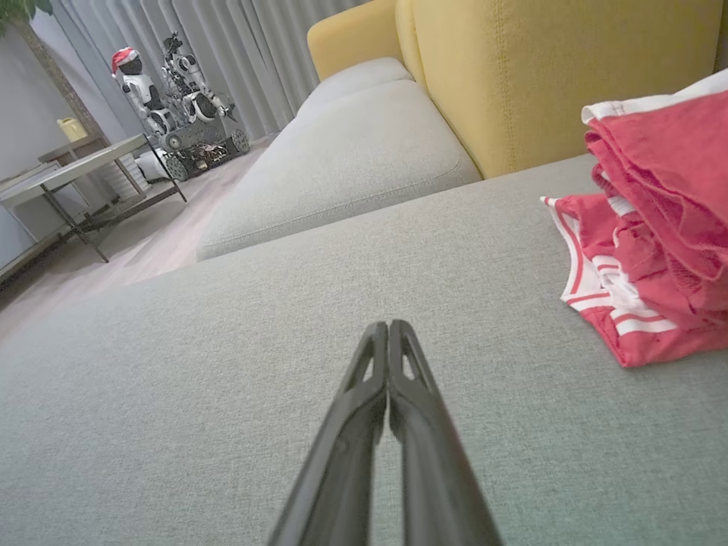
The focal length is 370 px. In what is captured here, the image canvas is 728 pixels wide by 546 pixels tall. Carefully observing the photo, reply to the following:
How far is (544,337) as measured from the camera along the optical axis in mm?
223

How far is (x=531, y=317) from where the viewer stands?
0.783 ft

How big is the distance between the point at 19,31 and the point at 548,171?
4.001 metres

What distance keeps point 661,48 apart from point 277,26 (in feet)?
11.804

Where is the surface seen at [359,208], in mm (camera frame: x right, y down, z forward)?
(-7, -110, 660)

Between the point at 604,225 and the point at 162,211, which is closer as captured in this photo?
the point at 604,225

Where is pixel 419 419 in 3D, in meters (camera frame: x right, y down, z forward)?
(0.011, 0.028, 0.069)

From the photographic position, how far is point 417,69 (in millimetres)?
1608

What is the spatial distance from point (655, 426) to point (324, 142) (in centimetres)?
86.8

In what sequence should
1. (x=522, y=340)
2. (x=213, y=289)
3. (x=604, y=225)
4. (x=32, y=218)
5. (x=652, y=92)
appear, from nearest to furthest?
(x=522, y=340) < (x=604, y=225) < (x=213, y=289) < (x=652, y=92) < (x=32, y=218)

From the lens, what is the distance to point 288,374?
269 mm

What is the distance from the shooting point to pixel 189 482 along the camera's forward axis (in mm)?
228

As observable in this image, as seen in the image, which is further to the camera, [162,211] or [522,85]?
[162,211]

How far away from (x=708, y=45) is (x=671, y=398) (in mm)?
543

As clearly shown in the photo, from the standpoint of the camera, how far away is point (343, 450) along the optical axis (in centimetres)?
6.5

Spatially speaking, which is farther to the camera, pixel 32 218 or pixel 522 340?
pixel 32 218

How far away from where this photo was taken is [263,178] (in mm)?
841

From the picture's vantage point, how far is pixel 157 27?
132.44 inches

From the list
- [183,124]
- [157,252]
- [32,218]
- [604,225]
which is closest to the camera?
[604,225]

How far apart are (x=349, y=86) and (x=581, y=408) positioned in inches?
74.78

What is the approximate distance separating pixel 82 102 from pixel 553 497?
3.992 meters

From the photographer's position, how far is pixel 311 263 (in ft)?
1.304

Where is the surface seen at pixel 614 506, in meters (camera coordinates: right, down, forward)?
(0.110, 0.103, 0.148)
